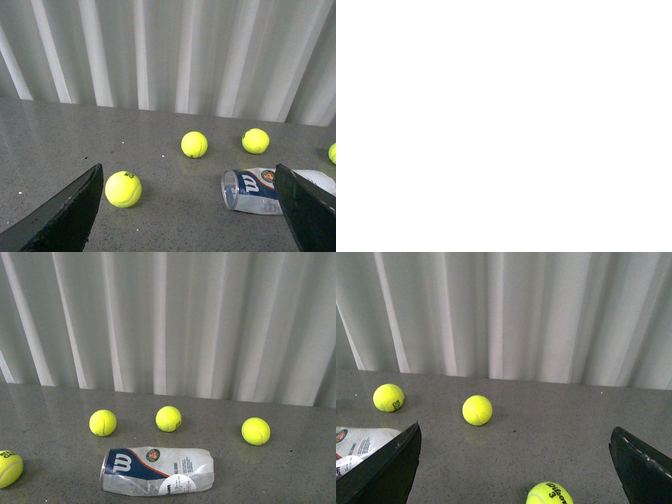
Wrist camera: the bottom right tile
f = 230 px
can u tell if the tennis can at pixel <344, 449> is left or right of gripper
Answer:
left
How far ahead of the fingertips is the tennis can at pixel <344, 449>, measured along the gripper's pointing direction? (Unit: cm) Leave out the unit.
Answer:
19.9
